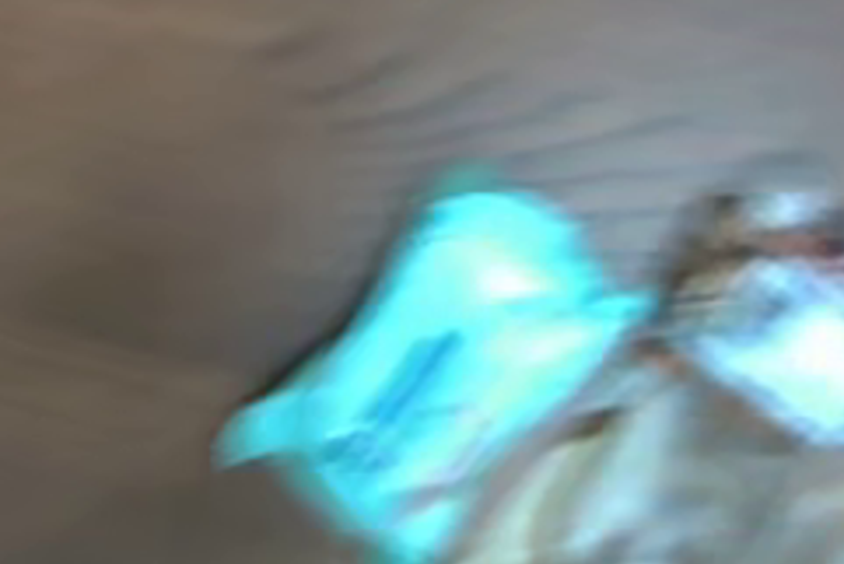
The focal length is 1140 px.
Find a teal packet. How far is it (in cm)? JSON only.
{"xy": [474, 345], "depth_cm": 35.3}
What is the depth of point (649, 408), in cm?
36.9
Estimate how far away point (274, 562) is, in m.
0.38
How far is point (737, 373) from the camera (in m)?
0.35
